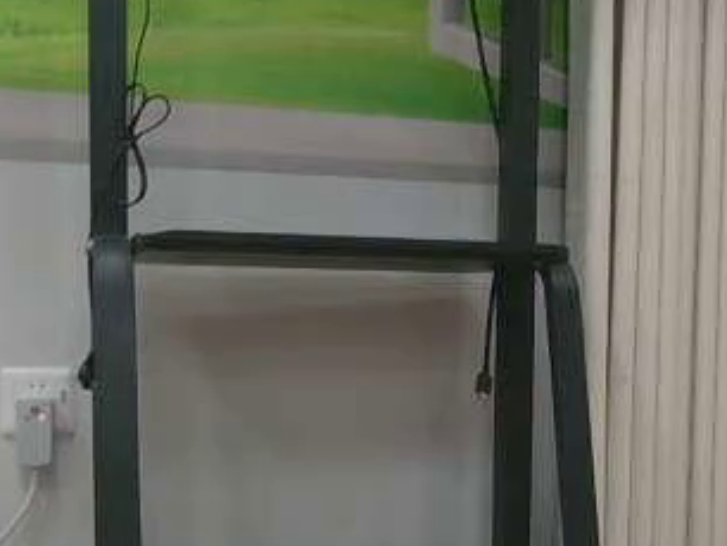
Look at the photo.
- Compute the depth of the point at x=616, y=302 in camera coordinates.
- approx. 124.0 cm
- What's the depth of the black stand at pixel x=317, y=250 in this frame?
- approx. 98.2 cm
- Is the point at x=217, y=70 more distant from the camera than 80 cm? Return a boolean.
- true
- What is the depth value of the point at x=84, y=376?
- approx. 99.7 cm
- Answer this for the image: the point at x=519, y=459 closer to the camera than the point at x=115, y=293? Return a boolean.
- false
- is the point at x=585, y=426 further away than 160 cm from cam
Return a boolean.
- false
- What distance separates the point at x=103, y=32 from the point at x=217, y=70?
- approx. 19.6 cm
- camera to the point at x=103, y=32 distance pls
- approx. 108.8 cm
